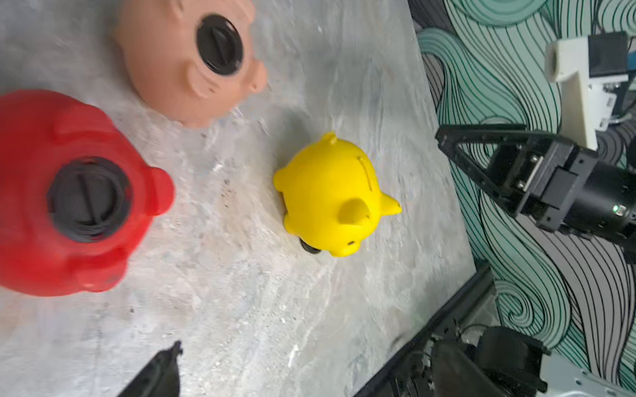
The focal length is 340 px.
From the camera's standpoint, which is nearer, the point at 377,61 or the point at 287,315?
the point at 287,315

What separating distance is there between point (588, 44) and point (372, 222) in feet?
0.74

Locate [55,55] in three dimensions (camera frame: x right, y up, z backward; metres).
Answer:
(-0.212, 0.108, -0.257)

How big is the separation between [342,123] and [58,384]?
1.313ft

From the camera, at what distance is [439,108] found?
76.7 cm

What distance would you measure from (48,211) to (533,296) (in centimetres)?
83.3

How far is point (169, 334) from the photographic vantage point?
29.6 centimetres

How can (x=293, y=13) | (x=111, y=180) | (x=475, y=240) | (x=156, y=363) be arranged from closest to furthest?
(x=156, y=363), (x=111, y=180), (x=293, y=13), (x=475, y=240)

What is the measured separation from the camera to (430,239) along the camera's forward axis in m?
0.63

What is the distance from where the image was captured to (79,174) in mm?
178

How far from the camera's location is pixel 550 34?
629 millimetres

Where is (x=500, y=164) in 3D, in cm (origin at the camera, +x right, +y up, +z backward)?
(15.7, 2.9, -30.0)

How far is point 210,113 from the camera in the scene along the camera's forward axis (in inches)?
10.86

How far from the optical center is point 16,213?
15.8cm

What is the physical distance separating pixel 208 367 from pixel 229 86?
23.3 centimetres

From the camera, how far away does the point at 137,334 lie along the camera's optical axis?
0.28 metres

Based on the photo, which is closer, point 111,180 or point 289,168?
point 111,180

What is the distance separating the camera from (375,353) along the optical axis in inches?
18.78

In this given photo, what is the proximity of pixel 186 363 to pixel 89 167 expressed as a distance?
192 millimetres

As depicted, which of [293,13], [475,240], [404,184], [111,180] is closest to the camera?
[111,180]

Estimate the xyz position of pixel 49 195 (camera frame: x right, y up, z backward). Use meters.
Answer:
(-0.135, 0.002, -0.166)

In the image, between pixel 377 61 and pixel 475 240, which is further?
pixel 475 240

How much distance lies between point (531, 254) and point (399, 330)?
37.9cm
